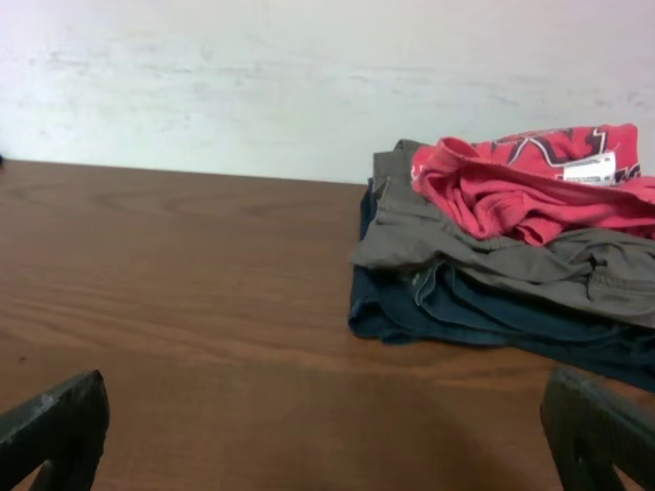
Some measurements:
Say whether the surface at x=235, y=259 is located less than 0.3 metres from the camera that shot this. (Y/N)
N

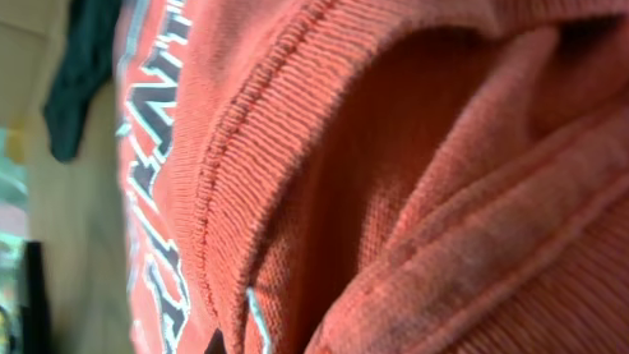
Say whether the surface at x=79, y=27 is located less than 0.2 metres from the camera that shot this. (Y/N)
N

